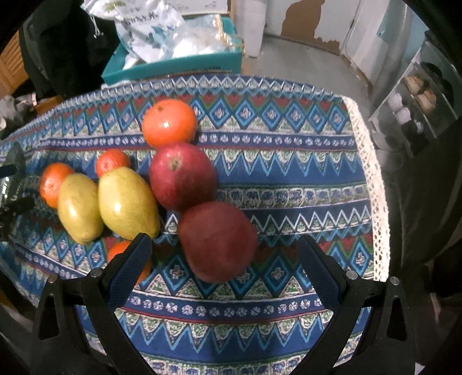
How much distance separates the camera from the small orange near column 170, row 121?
around 173 millimetres
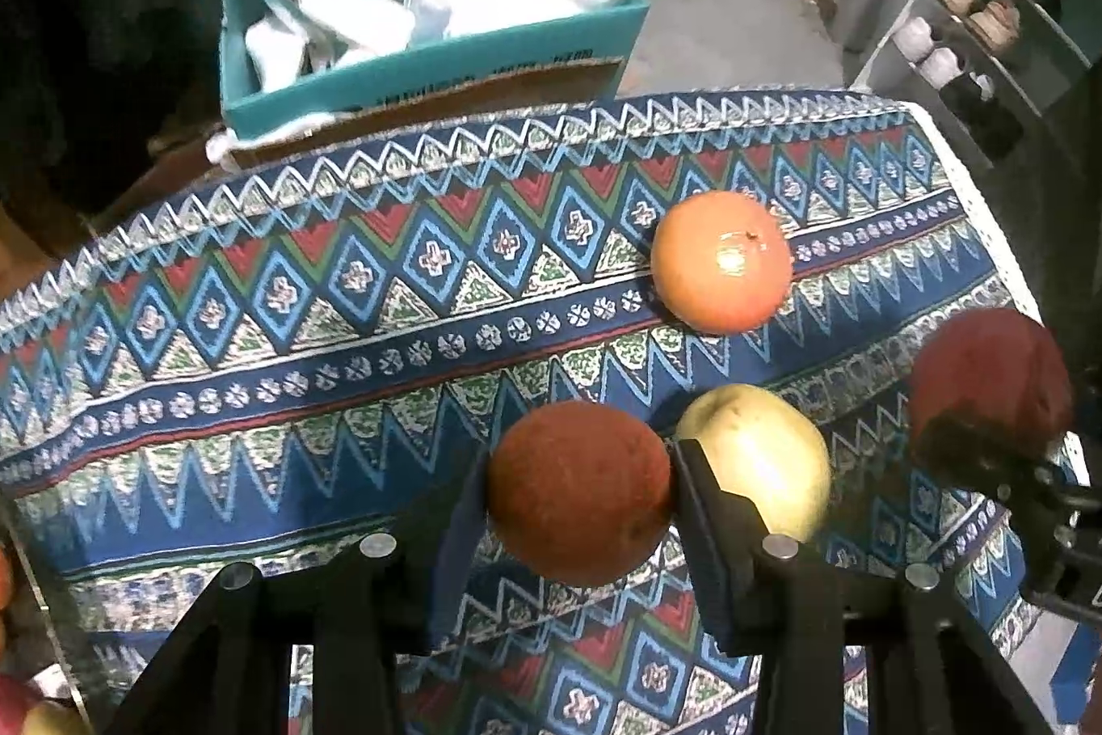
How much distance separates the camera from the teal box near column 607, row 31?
around 360 millimetres
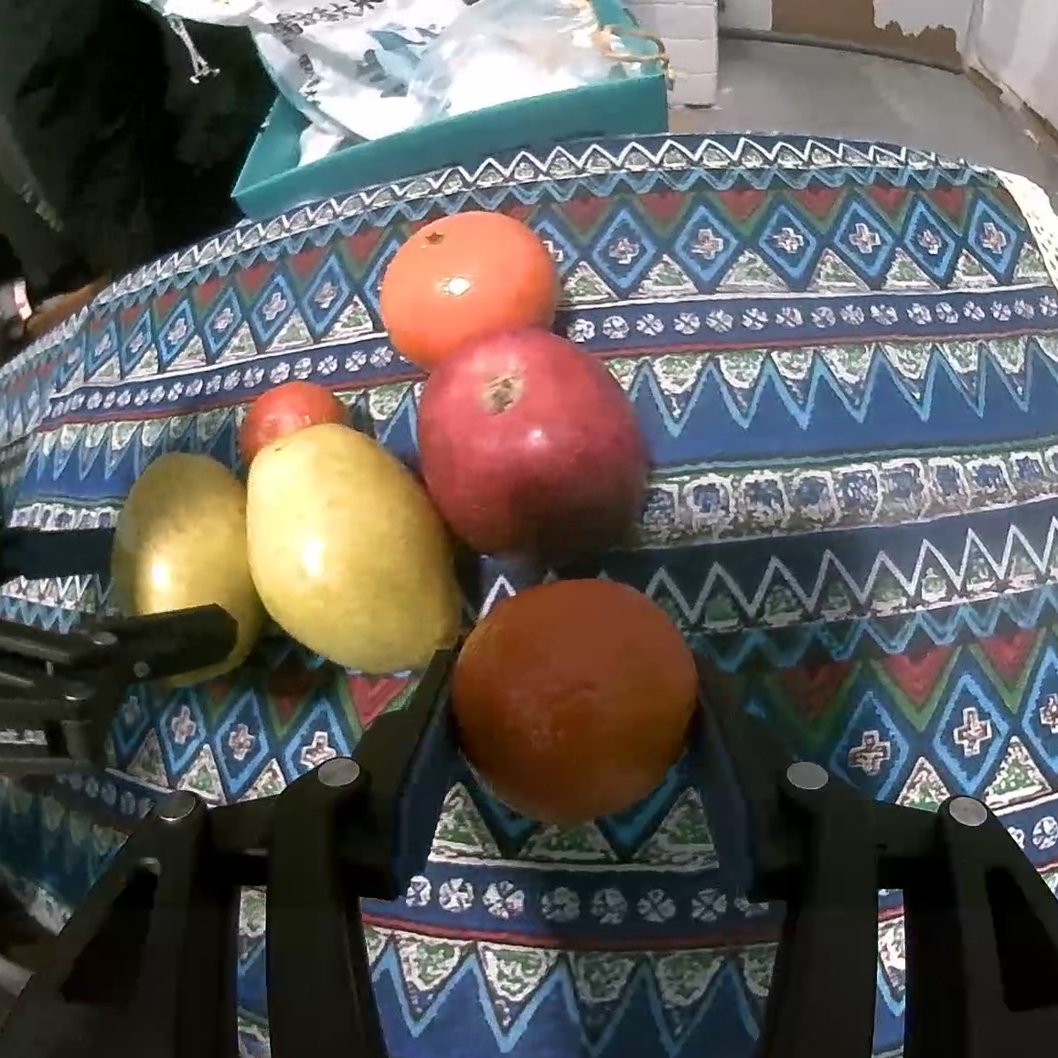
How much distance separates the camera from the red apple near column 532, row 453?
around 143 millimetres
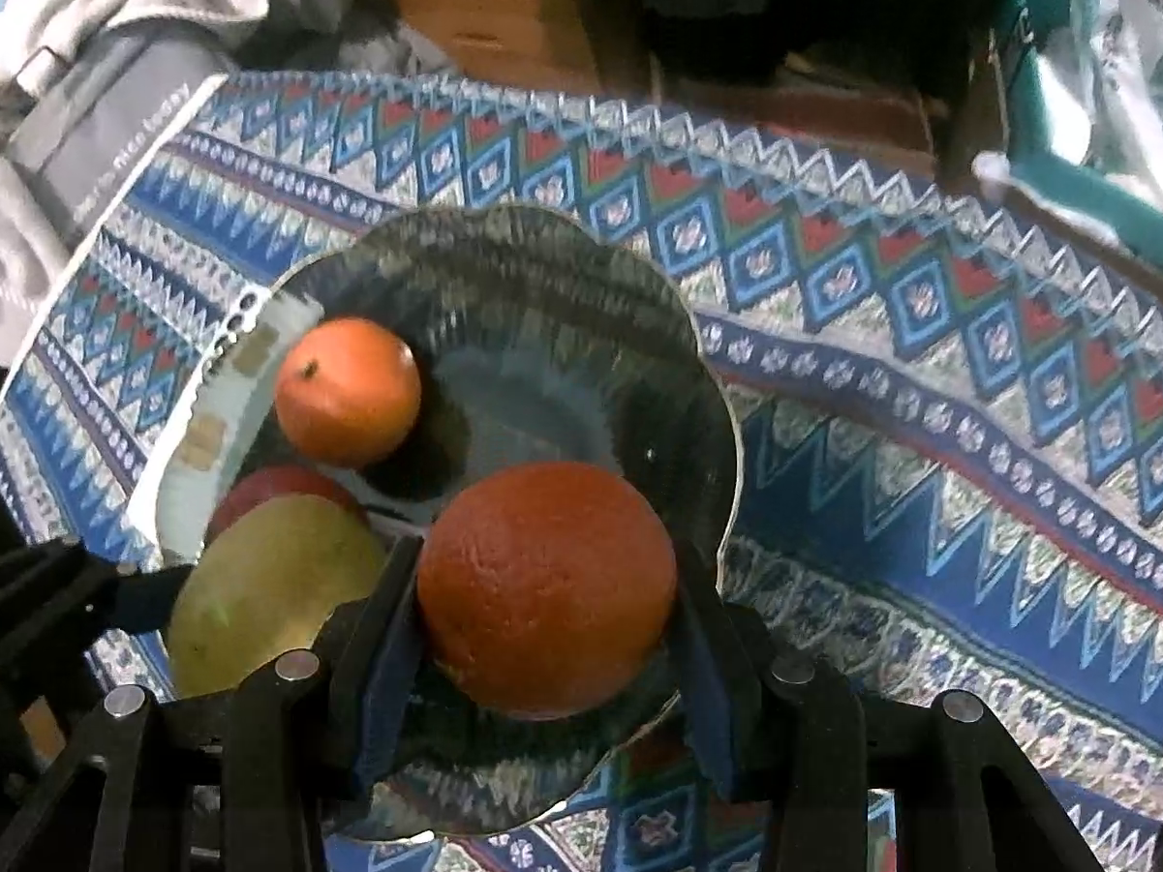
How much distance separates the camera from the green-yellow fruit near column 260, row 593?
around 122 millimetres
